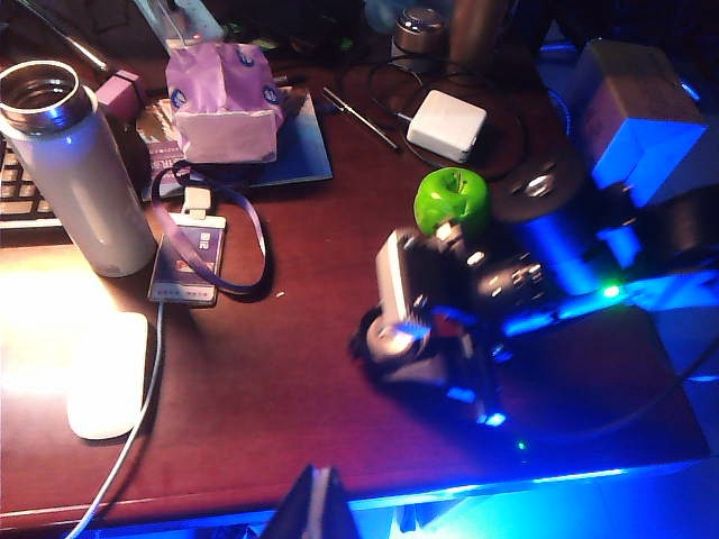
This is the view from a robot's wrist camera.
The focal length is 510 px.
Q1. How long would the mouse be if I held it up to a ruler? A rough figure will do. Tell me briefly.
A1. It measures roughly 11 centimetres.

Q2. To pick up the mouse, how wide is it across? A rough figure will do. Tell me briefly.
A2. Probably around 7 centimetres.

Q3. Estimate how far from the lens the mouse is. A rough figure will do. Tell me briefly.
A3. 44 centimetres, roughly.

Q4. For this photo, is the white charger or the card closer to the camera? Tell me briefly.
A4. That would be the card.

Q5. How long would a straight line from the white charger near (445, 125) to the mouse near (108, 376) be? A rough figure will do. Tell me briefly.
A5. Somewhere around 45 centimetres.

